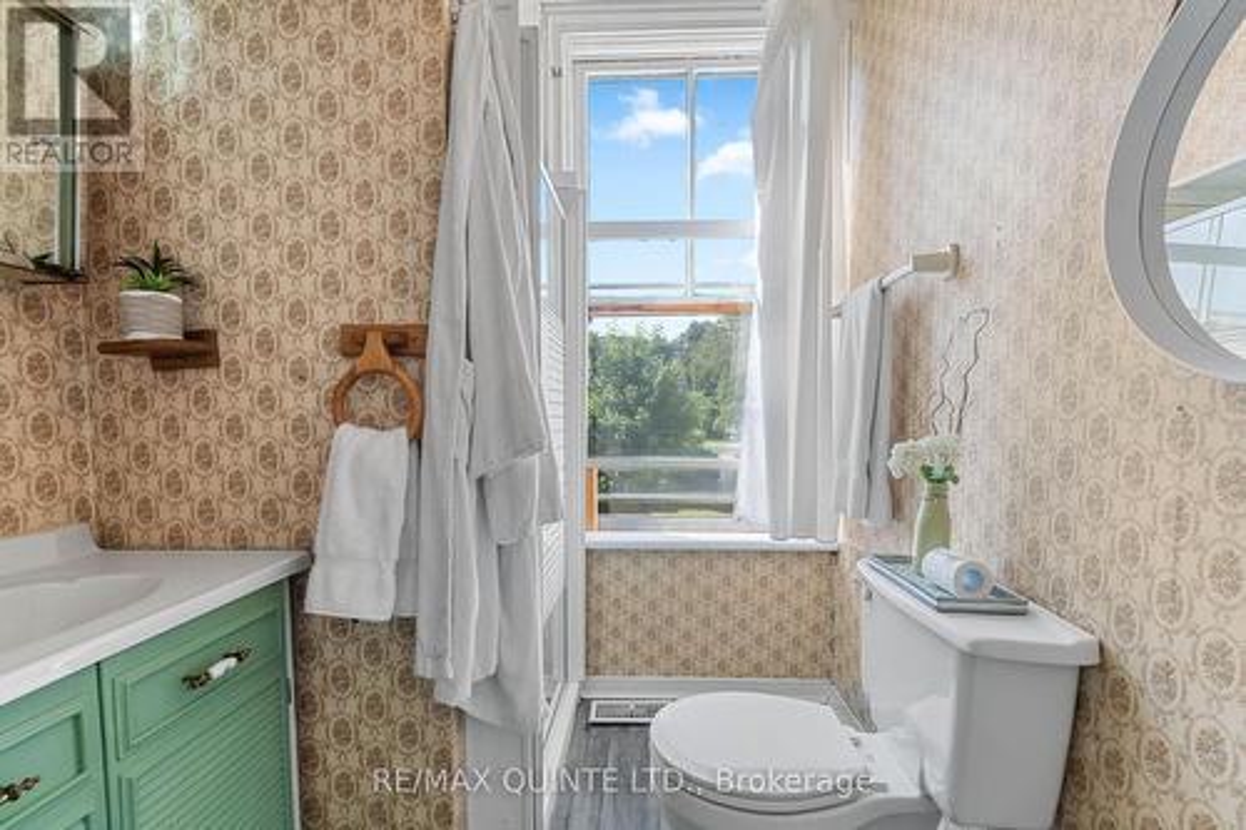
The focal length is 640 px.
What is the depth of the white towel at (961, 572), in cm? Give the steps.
Endpoints: (921, 560), (992, 588)
Physical size ≈ 13.0 cm
Size in the image = √((992 - 921)² + (588 - 560)²) = 76 px
Depth = focal length × physical size / size in the image = 640 × 13.0 / 76 = 109.5 cm
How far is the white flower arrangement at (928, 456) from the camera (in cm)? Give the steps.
Endpoints: (887, 459), (958, 459)
Physical size ≈ 14.2 cm
Size in the image = 958 - 887 = 71 px
Depth = focal length × physical size / size in the image = 640 × 14.2 / 71 = 128.0 cm
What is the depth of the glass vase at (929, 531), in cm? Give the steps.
Endpoints: (927, 482), (918, 570)
Physical size ≈ 17.5 cm
Size in the image = √((927 - 918)² + (570 - 482)²) = 88 px
Depth = focal length × physical size / size in the image = 640 × 17.5 / 88 = 127.3 cm
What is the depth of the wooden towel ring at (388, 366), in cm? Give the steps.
Endpoints: (412, 324), (412, 439)
Physical size ≈ 24.2 cm
Size in the image = 439 - 324 = 115 px
Depth = focal length × physical size / size in the image = 640 × 24.2 / 115 = 134.7 cm
